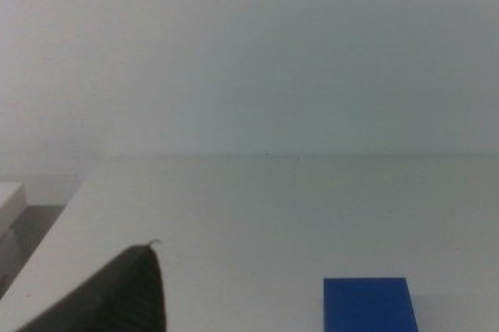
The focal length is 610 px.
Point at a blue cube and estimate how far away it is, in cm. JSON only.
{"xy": [371, 328], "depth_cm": 32.9}
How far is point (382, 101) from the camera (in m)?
0.628
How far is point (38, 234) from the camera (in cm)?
59.5
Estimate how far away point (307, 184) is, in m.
0.593
